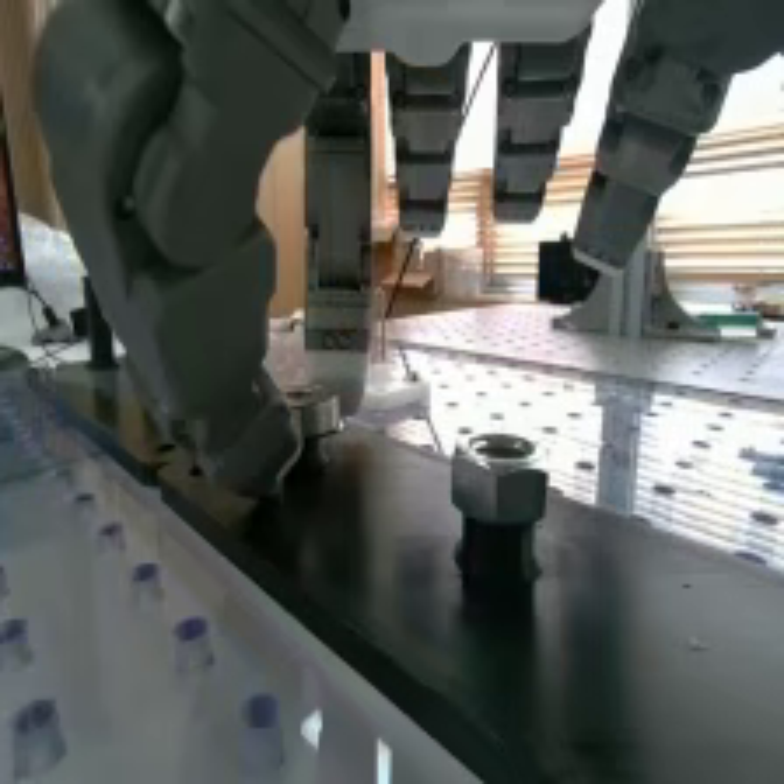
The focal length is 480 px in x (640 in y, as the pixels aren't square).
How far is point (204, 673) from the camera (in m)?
0.081
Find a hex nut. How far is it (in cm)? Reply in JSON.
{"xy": [495, 477], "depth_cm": 8.9}
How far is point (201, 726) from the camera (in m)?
0.072
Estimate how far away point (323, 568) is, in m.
0.097
